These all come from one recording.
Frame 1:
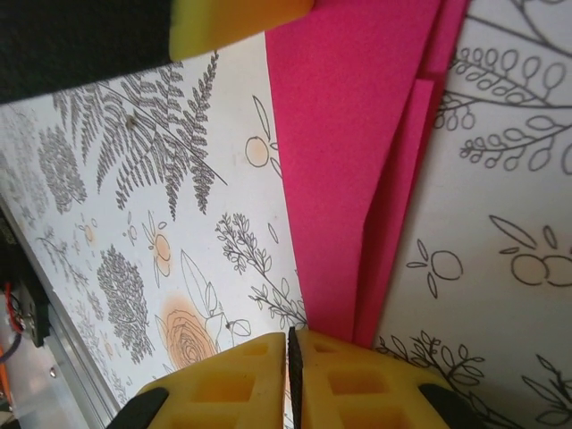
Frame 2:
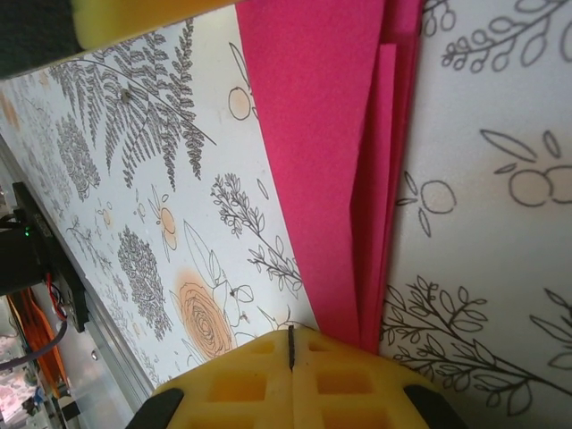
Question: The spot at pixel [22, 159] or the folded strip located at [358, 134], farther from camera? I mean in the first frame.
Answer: the spot at pixel [22, 159]

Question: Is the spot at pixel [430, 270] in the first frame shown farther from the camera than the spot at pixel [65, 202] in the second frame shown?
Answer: no

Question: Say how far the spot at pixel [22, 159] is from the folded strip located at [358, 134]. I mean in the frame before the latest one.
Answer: 285 mm

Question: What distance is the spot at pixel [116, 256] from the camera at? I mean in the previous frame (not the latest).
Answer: 170 mm

